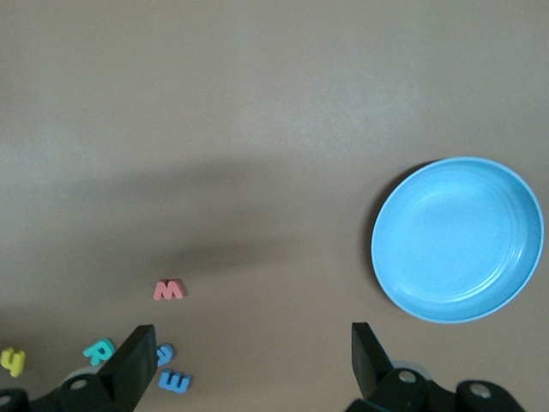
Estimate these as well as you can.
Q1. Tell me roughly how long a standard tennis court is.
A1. A standard tennis court is about 23.8 metres (78 feet) long.

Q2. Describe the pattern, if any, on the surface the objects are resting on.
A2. Plain, with no printed pattern

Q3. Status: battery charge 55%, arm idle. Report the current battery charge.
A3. 55%

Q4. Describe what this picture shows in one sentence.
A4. A blue plate and several small colourful letter-shaped pieces lie on a plain greyish-beige surface, with two dark gripper fingers at the bottom edge.

Q5. depth of the round sky blue matte plate near [460, 238]
(Unit: metres) Digits only.
A5. 0.402

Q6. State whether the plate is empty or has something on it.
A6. Empty

